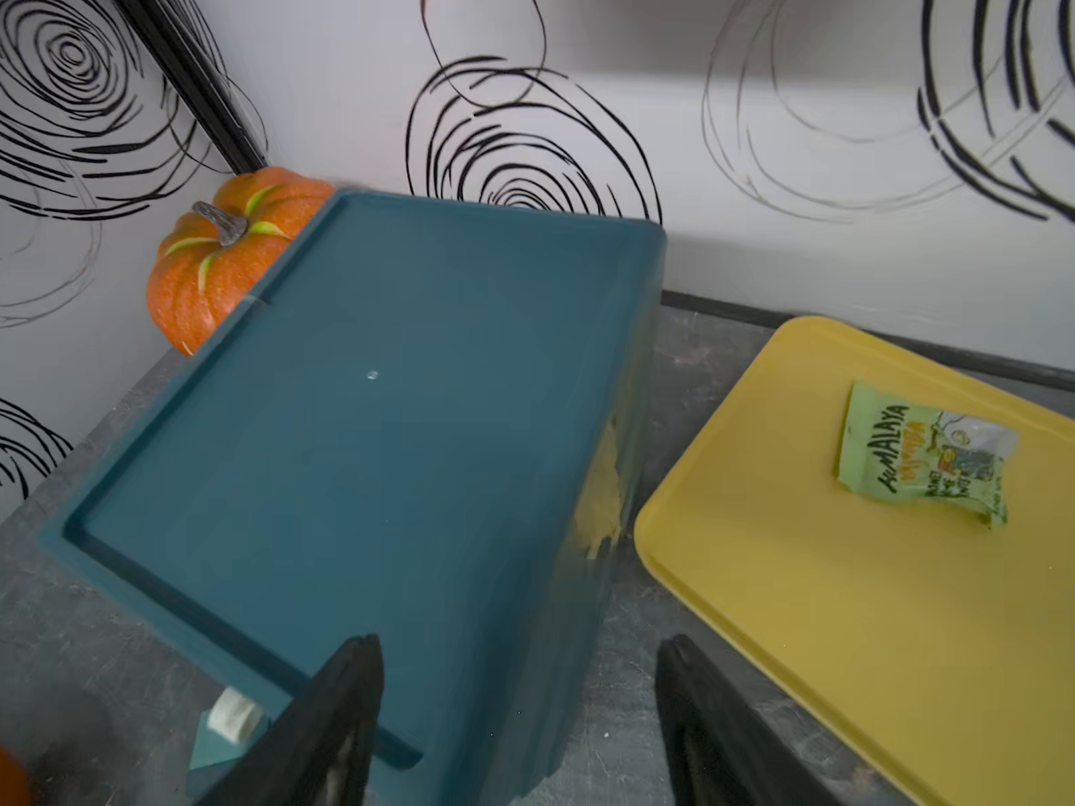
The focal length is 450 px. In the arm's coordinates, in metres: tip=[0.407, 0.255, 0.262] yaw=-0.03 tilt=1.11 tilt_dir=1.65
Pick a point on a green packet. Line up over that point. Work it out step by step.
Green packet: pixel (914, 451)
Where the gripper would land: (597, 726)
Error right in the picture ≈ 0.246 m
Error up in the picture ≈ 0.155 m
Picture right, in the arm's axes = (cos(yaw), sin(yaw)) = (cos(-0.03), sin(-0.03)) = (1.000, -0.030)
Picture up, in the arm's axes = (-sin(yaw), cos(yaw)) = (0.030, 1.000)
Move = error right × picture right + error up × picture up = 0.246 × (1.000, -0.030) + 0.155 × (0.030, 1.000) = (0.251, 0.148) m
New position = tip + move = (0.407, 0.255) + (0.251, 0.148) = (0.658, 0.403) m
Distance to move = √(0.251² + 0.148²) = 0.291 m
Lined up before the move (within 0.02 m)? 0.291 ≥ 0.02, so no
